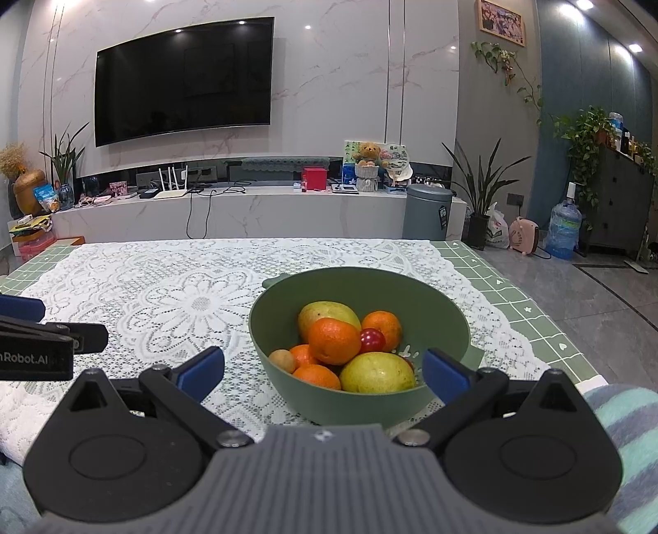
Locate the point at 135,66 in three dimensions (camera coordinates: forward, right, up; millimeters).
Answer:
(1317, -1194, 1324)

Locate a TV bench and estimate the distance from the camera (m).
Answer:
(247, 210), 1.660 m

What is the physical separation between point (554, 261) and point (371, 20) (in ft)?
6.812

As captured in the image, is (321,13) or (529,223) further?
(529,223)

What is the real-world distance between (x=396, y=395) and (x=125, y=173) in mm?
2277

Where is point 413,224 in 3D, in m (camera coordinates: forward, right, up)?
(1.599, 0.474, 0.280)

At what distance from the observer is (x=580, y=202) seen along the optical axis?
1.763 meters

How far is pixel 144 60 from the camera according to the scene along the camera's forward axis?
1312 millimetres

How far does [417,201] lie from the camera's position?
152.8 centimetres

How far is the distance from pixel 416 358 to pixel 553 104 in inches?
102.75

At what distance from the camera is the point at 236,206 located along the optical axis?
5.394ft

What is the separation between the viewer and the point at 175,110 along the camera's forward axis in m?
1.506

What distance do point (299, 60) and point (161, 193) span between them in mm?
1178

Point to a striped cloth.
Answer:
[625, 415]

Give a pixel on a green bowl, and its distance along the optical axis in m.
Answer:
[448,316], 0.291 m

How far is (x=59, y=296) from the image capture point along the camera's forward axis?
410 mm

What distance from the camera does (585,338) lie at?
3.292 feet

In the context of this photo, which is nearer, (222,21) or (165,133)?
(222,21)

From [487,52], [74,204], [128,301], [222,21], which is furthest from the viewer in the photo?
[74,204]

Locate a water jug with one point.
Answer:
(566,236)

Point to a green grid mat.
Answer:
(522,288)

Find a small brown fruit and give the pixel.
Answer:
(282,360)

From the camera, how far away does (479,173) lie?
5.858 feet
